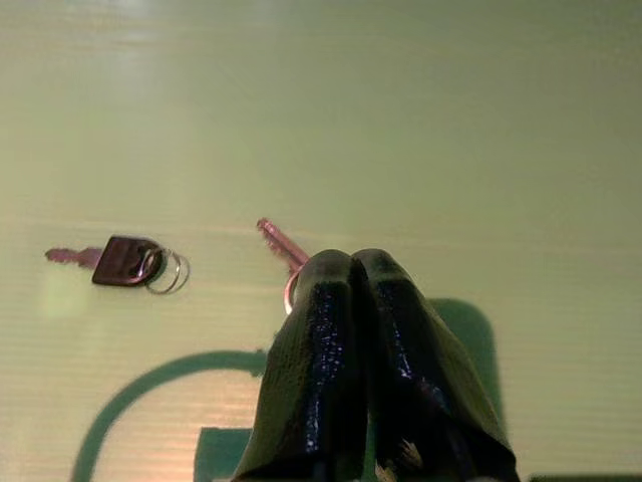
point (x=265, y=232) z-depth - 6.3 inches.
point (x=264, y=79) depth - 8.0 inches.
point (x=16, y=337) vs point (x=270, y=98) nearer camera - Point (x=16, y=337).
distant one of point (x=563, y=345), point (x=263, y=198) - Point (x=263, y=198).
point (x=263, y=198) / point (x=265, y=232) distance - 0.6 inches.
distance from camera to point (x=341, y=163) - 7.0 inches.
